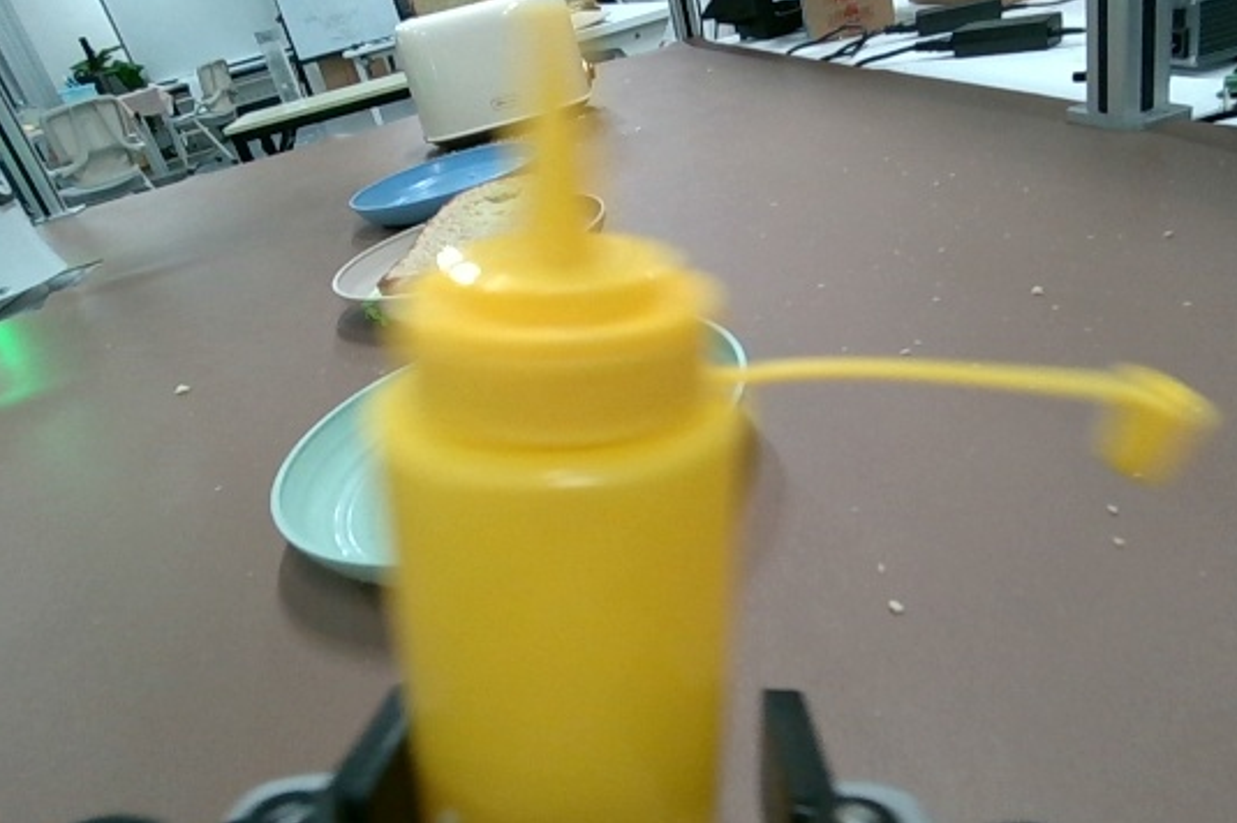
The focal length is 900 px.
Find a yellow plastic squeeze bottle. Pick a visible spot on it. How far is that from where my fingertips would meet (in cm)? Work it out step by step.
Where the fingertips would meet: at (606, 731), depth ≈ 16.4 cm
Yellow plastic squeeze bottle: at (563, 442), depth ≈ 10.3 cm
Forward = object depth − fingertip depth = 10.3 − 16.4 = -6.1 cm
Right of the fingertips ≈ -0.1 cm
Down from the fingertips ≈ -5.6 cm
Total distance = √(forward² + right² + down²) = √((-6.1)² + (-0.1)² + (-5.6)²) = 8.3 cm
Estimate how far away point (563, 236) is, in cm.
10.6
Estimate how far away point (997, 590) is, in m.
0.26
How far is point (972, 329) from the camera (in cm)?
40.0
